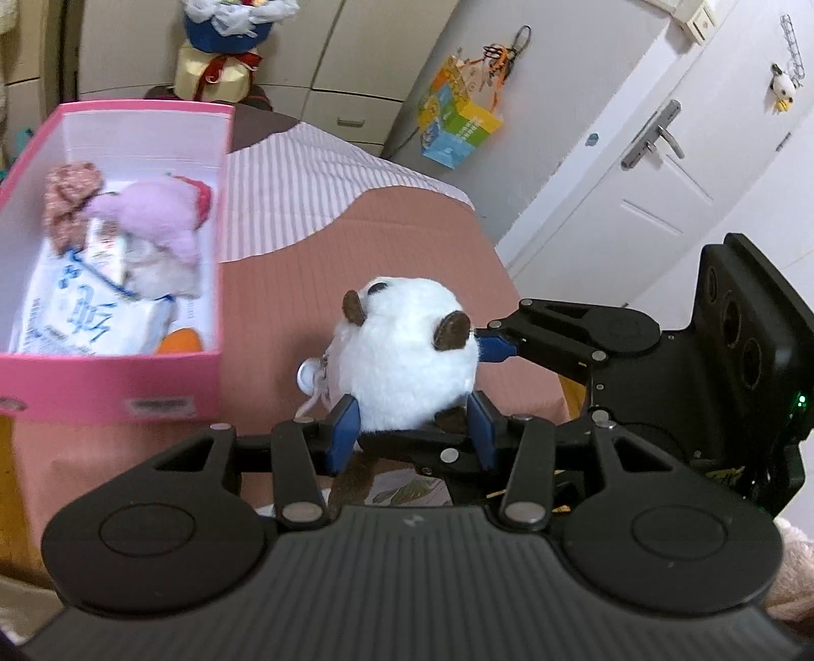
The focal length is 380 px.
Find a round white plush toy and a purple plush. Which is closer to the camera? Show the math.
Round white plush toy: pixel (407, 350), depth ≈ 15.6 cm
Purple plush: pixel (163, 213), depth ≈ 24.2 cm
Compare the depths: 15.6 < 24.2
Closer: round white plush toy
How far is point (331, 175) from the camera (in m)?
0.489
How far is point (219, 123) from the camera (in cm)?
32.1
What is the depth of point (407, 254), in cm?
46.5
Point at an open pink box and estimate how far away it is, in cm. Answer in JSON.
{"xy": [152, 401], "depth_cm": 19.7}
